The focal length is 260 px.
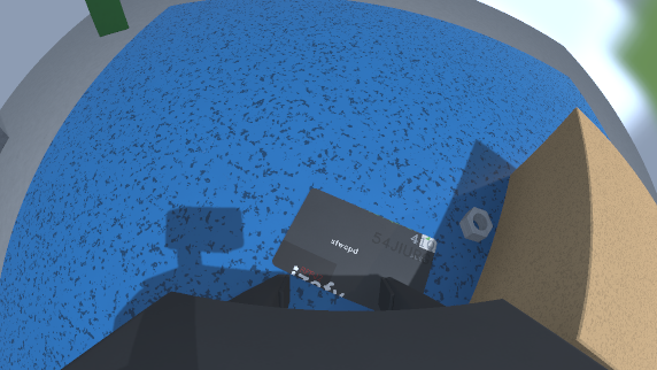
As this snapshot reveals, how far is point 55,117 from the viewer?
1.118 metres

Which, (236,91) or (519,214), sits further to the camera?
(236,91)

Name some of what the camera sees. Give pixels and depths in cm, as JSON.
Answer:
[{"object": "nut", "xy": [480, 222], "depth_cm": 15.4}, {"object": "card", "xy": [353, 249], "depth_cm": 14.2}, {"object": "box", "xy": [577, 253], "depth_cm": 6.5}]

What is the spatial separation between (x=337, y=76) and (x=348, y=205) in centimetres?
12.9

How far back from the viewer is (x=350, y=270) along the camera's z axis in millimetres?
136

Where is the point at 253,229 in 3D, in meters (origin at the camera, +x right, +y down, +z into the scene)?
(-0.044, 0.025, 0.144)

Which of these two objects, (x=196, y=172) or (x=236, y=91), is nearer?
(x=196, y=172)

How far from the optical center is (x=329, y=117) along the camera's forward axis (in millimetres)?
193

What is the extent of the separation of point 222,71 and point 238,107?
0.196 feet

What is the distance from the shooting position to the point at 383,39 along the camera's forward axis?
0.889ft

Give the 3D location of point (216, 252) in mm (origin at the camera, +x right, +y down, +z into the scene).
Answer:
(-64, 38, 134)

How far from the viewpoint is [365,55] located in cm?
24.6

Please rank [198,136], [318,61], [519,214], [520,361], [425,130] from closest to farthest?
[520,361]
[519,214]
[198,136]
[425,130]
[318,61]

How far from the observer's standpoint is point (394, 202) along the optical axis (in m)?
0.160

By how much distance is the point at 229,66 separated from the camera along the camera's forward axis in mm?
222

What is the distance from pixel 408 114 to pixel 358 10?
225mm

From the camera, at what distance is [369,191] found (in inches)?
6.42

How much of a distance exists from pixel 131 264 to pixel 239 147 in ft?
0.356
